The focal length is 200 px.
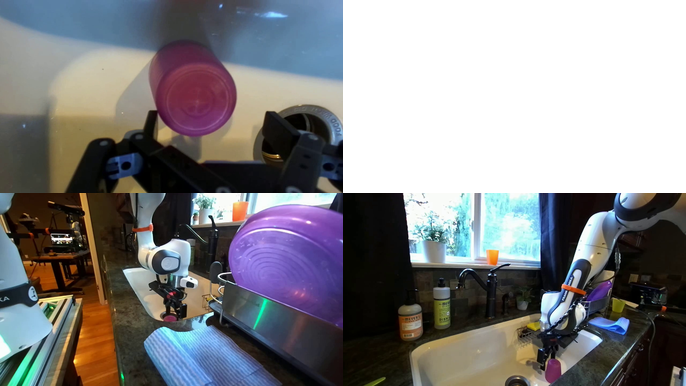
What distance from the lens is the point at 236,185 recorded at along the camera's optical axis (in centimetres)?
8.2

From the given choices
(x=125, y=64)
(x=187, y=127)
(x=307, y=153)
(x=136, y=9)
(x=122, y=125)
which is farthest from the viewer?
(x=122, y=125)

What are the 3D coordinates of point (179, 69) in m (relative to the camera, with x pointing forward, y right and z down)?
(0.127, 0.004, -0.017)

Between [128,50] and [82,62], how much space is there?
4.8cm

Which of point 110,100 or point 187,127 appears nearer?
point 187,127

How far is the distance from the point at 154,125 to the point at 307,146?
89mm

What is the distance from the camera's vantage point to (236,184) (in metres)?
0.08

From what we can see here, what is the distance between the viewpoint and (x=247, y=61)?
21.2 centimetres

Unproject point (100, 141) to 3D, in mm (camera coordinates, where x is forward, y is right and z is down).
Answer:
(107, -39, 24)

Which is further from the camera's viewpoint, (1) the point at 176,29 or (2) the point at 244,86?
(2) the point at 244,86

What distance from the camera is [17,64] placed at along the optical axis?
0.617 feet

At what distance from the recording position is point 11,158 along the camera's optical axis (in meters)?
0.22

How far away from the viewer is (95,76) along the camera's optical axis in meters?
0.20

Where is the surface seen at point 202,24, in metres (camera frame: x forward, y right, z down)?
(0.195, 0.030, -0.072)

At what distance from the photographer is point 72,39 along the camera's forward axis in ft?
0.62

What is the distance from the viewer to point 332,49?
21.1 cm

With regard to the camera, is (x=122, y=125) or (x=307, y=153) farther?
(x=122, y=125)

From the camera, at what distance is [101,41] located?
193 millimetres

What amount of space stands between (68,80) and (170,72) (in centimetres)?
13.0

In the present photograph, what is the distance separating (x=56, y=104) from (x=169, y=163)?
176 millimetres

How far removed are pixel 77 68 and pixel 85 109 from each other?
0.151 feet

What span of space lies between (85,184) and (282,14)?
0.22m

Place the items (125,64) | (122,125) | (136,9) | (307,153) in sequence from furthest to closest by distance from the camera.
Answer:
1. (122,125)
2. (125,64)
3. (136,9)
4. (307,153)
